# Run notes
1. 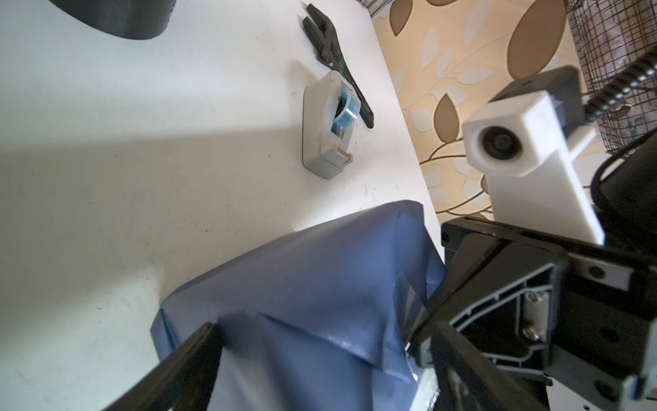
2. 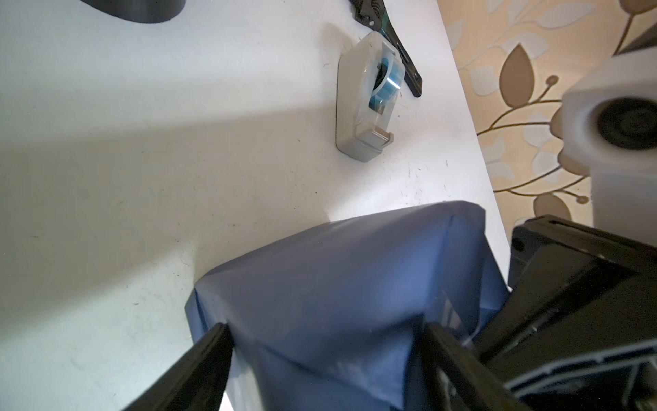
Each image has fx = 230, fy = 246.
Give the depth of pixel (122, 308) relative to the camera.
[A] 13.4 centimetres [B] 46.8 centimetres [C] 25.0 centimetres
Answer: A
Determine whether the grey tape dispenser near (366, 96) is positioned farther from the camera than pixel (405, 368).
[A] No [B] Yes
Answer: B
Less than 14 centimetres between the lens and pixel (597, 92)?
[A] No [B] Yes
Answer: B
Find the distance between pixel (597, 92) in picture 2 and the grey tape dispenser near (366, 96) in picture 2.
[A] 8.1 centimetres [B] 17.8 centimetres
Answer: B
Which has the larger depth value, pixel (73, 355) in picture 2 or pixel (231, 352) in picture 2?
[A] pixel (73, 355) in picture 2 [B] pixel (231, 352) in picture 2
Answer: A
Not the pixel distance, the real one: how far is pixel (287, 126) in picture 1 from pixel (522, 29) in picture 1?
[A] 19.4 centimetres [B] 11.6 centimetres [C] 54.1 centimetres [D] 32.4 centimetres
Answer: C
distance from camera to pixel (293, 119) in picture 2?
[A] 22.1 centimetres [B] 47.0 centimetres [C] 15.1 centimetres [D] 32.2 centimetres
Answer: A
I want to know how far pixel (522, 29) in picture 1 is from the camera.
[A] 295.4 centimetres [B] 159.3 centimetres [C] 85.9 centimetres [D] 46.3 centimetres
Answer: D
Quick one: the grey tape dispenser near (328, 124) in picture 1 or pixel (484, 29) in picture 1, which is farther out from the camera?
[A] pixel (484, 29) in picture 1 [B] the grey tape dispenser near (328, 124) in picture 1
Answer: A
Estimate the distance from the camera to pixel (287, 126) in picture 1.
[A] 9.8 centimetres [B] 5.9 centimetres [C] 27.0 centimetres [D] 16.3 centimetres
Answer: C
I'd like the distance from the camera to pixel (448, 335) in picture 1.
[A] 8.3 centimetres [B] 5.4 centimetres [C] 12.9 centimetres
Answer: A
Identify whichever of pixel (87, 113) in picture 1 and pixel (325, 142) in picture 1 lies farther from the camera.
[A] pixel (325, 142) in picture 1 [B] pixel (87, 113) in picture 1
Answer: A
